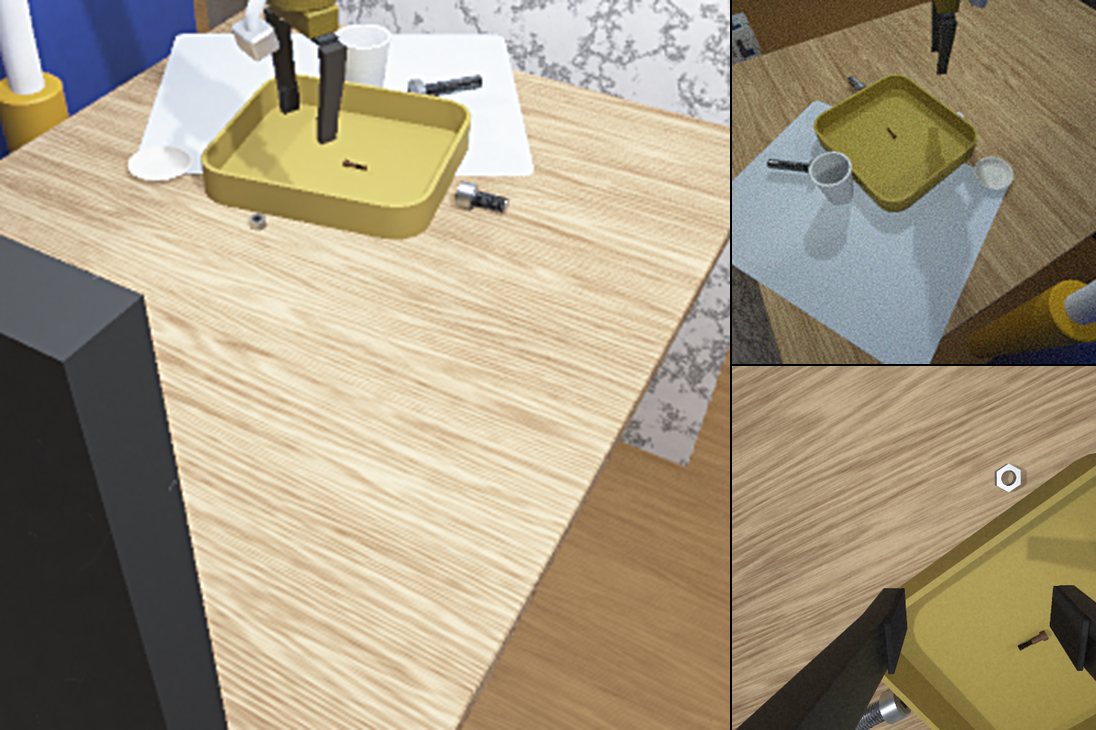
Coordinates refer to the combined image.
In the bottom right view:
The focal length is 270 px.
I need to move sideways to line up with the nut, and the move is 4.0 cm to the right.
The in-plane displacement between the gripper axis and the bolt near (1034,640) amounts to 6.8 cm to the right and 10.2 cm down.
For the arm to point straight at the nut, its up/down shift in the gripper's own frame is 4.9 cm up.
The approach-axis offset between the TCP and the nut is 12.2 cm.
